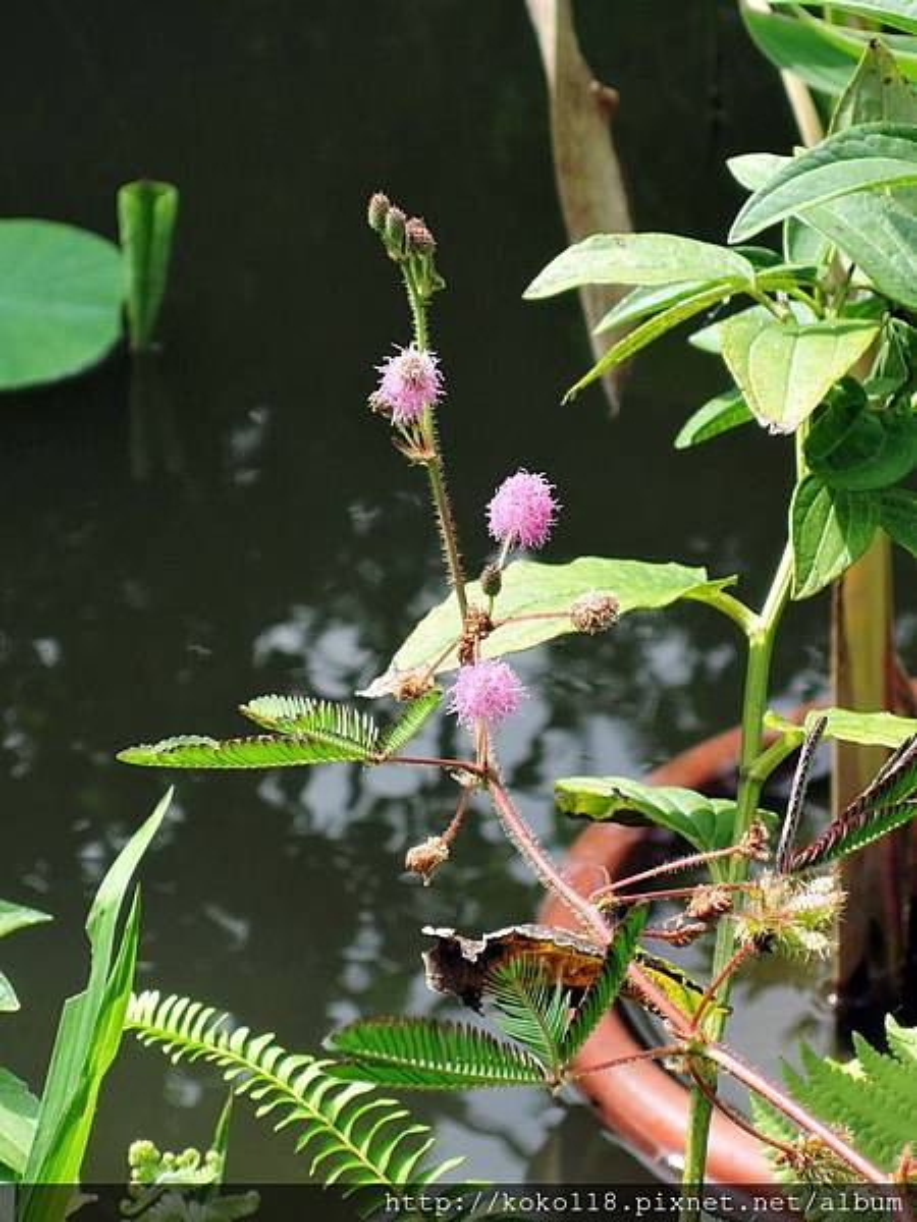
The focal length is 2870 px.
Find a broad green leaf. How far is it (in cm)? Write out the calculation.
Position in the image: (88, 1031)
Endpoints: (39, 1218), (170, 791)
Size in the image = √((170 - 39)² + (1218 - 791)²) = 447 px
Physical size ≈ 10.7 cm
Depth = focal length × physical size / size in the image = 2870 × 10.7 / 447 = 68.7 cm
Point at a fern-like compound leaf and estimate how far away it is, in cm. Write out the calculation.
Position in the image: (296, 1098)
Endpoints: (137, 996), (435, 1180)
Size in the image = √((435 - 137)² + (1180 - 996)²) = 350 px
Physical size ≈ 9.2 cm
Depth = focal length × physical size / size in the image = 2870 × 9.2 / 350 = 75.4 cm
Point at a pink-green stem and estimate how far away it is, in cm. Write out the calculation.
Position in the image: (579, 903)
Endpoints: (488, 783), (685, 1033)
Size in the image = √((685 - 488)² + (1033 - 783)²) = 318 px
Physical size ≈ 7.2 cm
Depth = focal length × physical size / size in the image = 2870 × 7.2 / 318 = 65.0 cm
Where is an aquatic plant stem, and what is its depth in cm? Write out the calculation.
Position in the image: (738, 831)
Endpoints: (689, 1180), (787, 544)
Size in the image = √((787 - 689)² + (1180 - 544)²) = 644 px
Physical size ≈ 17.0 cm
Depth = focal length × physical size / size in the image = 2870 × 17.0 / 644 = 75.8 cm
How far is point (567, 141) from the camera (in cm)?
109.6
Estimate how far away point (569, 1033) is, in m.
0.613
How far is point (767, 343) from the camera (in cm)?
75.7
